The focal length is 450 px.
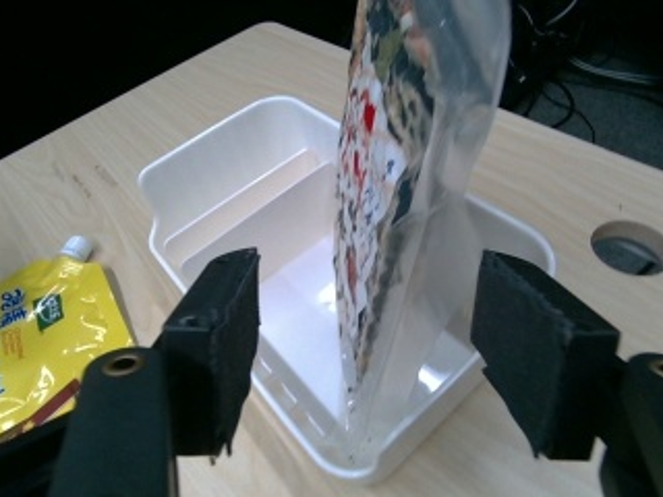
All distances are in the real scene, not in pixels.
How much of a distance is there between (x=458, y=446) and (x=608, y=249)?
19.1 cm

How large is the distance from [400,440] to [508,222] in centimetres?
11.7

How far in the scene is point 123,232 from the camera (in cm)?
39.8

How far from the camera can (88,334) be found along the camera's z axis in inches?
12.49

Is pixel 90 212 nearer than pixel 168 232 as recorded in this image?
No

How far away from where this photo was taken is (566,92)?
59.88 inches

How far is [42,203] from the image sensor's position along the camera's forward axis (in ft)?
1.46

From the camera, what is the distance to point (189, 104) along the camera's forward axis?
1.720ft

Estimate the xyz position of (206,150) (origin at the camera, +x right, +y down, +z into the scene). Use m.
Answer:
(-0.089, -0.070, 0.318)

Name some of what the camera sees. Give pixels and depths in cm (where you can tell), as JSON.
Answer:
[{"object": "tray", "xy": [226, 164], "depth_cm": 33.2}, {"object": "bag", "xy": [402, 195]}]

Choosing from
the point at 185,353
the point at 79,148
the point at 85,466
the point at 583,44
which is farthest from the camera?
the point at 583,44

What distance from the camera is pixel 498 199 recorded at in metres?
0.36

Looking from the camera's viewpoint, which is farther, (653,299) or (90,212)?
(90,212)

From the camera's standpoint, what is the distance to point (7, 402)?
0.936 ft

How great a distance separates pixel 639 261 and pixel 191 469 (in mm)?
330

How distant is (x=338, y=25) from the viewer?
1.44 meters

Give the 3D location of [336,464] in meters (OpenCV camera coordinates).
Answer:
(0.002, 0.101, 0.210)

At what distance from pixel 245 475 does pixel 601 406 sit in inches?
8.99
